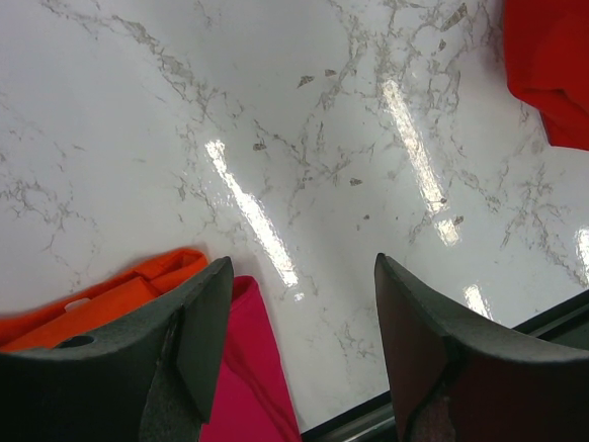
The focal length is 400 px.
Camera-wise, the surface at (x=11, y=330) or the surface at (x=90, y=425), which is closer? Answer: the surface at (x=90, y=425)
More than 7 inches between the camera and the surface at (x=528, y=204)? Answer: yes
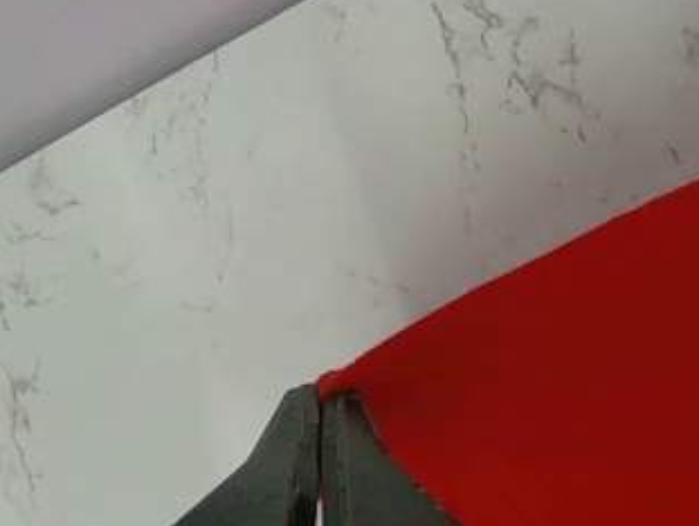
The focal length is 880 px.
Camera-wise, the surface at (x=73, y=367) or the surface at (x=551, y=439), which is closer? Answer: the surface at (x=551, y=439)
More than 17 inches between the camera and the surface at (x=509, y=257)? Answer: no
